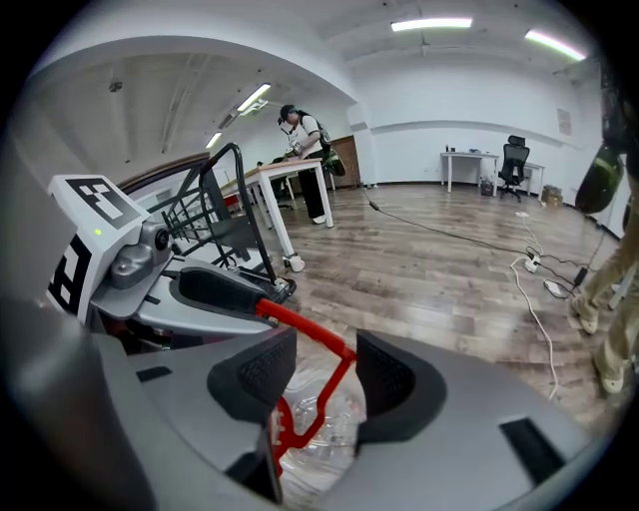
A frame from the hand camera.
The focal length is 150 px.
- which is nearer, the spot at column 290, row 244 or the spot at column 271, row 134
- the spot at column 290, row 244
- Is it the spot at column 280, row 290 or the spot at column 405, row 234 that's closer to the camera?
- the spot at column 280, row 290
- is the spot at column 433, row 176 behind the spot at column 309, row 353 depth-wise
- yes
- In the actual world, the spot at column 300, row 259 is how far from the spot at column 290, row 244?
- around 0.181 metres
